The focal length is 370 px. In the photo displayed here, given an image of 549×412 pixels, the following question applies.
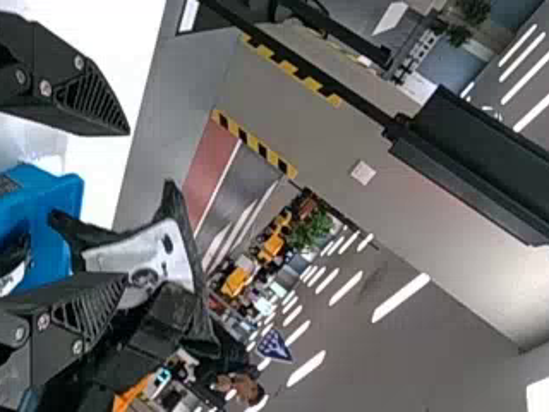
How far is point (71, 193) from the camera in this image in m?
0.48

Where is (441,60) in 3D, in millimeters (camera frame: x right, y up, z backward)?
(5104, 4450, -11634)

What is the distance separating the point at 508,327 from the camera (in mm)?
2486

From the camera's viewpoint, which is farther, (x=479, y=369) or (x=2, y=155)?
(x=479, y=369)

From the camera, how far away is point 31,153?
0.47 metres

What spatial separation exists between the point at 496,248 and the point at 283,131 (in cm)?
150.5

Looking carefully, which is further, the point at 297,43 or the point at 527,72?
the point at 527,72

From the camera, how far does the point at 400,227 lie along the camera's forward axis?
8.282 ft

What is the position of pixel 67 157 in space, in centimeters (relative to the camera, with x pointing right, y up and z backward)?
(-31.4, 7.4, -54.2)

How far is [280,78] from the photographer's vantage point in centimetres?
240.4

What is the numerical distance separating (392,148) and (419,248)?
43.81 inches

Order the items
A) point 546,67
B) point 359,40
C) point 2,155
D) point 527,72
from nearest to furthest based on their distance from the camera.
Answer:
point 2,155, point 359,40, point 546,67, point 527,72

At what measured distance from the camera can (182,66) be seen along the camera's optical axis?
2.05m

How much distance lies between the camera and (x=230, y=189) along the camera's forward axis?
15.851 ft

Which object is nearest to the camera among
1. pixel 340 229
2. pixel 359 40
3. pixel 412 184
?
pixel 359 40

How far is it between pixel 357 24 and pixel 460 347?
3972 millimetres

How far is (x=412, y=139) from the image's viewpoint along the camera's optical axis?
1.49m

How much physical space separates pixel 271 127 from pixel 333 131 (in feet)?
1.45

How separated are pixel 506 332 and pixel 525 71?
6759 millimetres

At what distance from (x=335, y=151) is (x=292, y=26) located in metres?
1.08

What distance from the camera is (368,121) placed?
90.36 inches

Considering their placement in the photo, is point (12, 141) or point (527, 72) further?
point (527, 72)

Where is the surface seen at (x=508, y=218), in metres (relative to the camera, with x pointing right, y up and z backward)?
(0.947, -0.053, -1.560)
